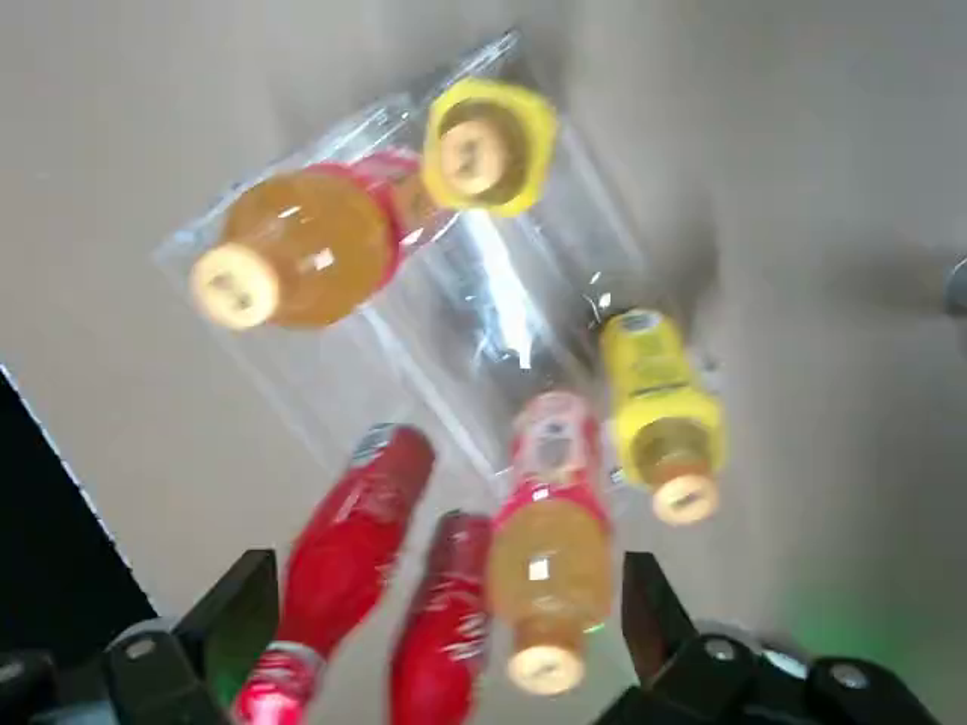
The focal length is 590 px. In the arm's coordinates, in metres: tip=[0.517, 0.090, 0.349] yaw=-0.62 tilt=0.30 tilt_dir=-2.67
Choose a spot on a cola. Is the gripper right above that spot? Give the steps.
Cola: at (340, 556)
Going straight down, the gripper lands at: (542, 270)
Error right in the picture ≈ -0.074 m
Error up in the picture ≈ -0.077 m
Picture right, in the arm's axes = (cos(yaw), sin(yaw)) = (cos(-0.62), sin(-0.62)) = (0.814, -0.581)
Picture up, in the arm's axes = (-sin(yaw), cos(yaw)) = (0.581, 0.814)
Move = error right * picture right + error up * picture up = -0.074 * (0.814, -0.581) + (-0.077) * (0.581, 0.814) = (-0.105, -0.020) m
New position = tip + move = (0.517, 0.090) + (-0.105, -0.020) = (0.412, 0.070) m
Length of the move = sqrt((-0.105)^2 + (-0.020)^2) = 0.107 m
Lined up (within 0.02 m)? 0.107 >= 0.02, so no
